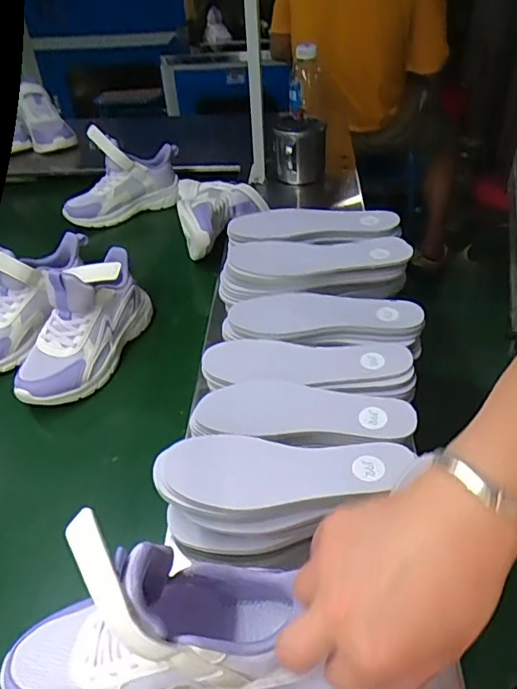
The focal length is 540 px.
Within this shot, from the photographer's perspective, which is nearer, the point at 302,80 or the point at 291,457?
the point at 291,457

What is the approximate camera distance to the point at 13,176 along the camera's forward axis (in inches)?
51.06

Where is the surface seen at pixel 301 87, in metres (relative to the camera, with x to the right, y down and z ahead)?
(0.091, -0.546, 1.147)

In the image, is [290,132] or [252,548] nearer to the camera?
[252,548]

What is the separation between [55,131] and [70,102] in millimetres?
1582

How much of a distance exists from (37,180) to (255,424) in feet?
3.54

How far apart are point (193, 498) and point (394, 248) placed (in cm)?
44.5

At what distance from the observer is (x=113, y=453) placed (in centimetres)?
60.7

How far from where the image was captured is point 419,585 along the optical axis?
0.732 ft

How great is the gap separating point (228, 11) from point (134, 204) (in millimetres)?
1829

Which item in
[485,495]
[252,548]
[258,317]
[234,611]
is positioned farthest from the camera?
[258,317]

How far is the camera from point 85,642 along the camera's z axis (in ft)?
1.20

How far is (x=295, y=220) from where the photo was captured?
0.80 m

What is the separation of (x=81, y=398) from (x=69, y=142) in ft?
2.61

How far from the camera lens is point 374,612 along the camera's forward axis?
0.22m

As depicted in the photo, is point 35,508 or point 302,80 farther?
point 302,80

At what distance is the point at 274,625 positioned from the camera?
414mm

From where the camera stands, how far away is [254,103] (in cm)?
96.5

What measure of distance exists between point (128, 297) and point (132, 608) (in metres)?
0.48

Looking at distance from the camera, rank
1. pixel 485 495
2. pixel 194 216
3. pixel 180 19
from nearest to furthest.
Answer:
pixel 485 495 < pixel 194 216 < pixel 180 19

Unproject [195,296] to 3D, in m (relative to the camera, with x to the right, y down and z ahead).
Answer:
(-0.103, -0.079, 0.892)

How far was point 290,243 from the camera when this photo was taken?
2.498 feet

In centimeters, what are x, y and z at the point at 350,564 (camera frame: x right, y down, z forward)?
(4.0, 9.5, 23.4)
